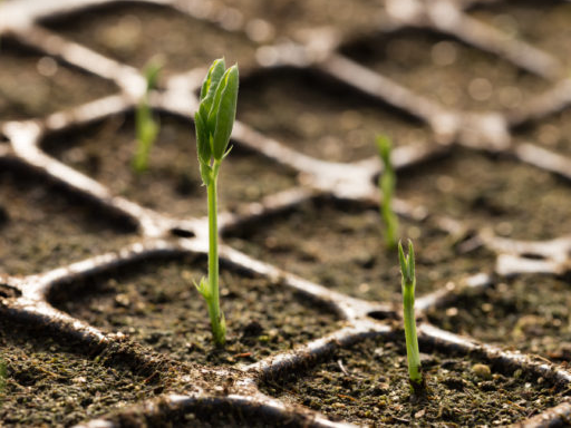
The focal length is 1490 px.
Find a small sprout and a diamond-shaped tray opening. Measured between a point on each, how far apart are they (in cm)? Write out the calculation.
Small sprout: pixel (210, 165), depth ~ 29.1 cm
Diamond-shaped tray opening: pixel (183, 311), depth ~ 30.8 cm
Gap across the image ~ 3.0 cm
Depth gap = 30.8 - 29.1 = 1.7 cm
Total distance = sqrt(gap across the image**2 + depth gap**2) = sqrt(3.0**2 + 1.7**2) = 3.4 cm
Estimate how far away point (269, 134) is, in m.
0.39
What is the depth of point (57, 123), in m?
0.37
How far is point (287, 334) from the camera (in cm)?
30.1
